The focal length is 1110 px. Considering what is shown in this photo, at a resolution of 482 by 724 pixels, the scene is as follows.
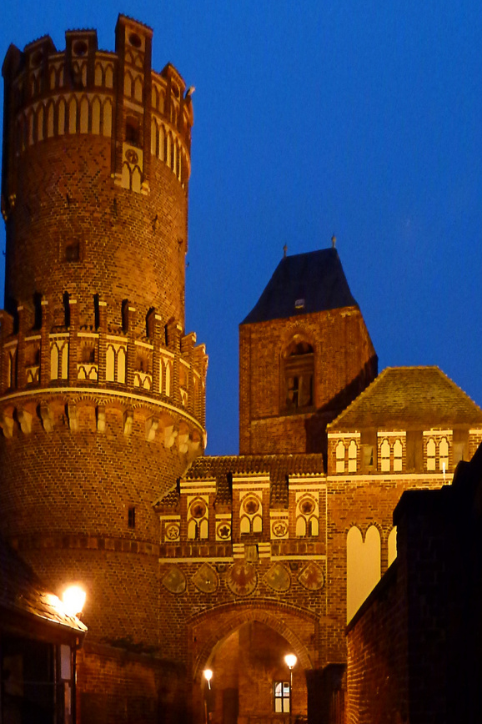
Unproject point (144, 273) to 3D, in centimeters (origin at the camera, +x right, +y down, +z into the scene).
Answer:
(-267, -246, 3074)

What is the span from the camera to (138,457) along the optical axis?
2970 centimetres

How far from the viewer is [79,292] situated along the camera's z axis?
97.1 ft

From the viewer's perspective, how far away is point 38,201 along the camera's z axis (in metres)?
30.9

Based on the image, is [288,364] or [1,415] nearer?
[1,415]

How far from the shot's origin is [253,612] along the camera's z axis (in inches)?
1161

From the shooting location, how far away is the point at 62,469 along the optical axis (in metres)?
28.9

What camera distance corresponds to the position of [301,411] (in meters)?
38.5

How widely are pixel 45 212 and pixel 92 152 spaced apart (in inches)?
82.7

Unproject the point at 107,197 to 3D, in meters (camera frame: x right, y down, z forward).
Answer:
(-3.66, -4.53, 30.52)

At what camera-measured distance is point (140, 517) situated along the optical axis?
96.6 ft

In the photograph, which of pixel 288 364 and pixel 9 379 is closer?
pixel 9 379

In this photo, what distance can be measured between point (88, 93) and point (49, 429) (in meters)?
9.45

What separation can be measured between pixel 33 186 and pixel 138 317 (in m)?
4.89

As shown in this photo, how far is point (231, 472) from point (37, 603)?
15.3m

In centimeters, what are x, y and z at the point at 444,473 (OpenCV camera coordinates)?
(538, 294, 2921)

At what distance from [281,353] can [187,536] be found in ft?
36.6

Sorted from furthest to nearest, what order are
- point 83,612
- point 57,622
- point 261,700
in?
point 261,700 → point 83,612 → point 57,622

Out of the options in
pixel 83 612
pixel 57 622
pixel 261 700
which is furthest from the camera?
pixel 261 700

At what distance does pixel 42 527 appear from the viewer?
93.8 feet

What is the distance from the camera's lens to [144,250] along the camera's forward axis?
30.9m

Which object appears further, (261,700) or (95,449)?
(261,700)

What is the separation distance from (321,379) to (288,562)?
33.2 feet
